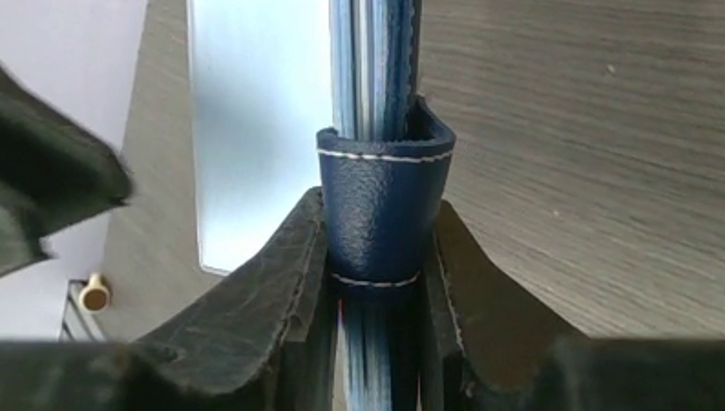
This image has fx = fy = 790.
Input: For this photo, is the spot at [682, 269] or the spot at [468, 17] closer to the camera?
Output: The spot at [682, 269].
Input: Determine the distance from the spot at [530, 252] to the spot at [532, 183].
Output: 25 mm.
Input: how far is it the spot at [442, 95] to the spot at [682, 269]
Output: 132 mm.
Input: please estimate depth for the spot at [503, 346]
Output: 79 mm.
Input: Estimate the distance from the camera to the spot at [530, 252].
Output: 282 mm.
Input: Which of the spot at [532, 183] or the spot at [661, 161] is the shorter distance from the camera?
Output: The spot at [661, 161].
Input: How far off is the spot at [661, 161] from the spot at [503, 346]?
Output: 178 mm.
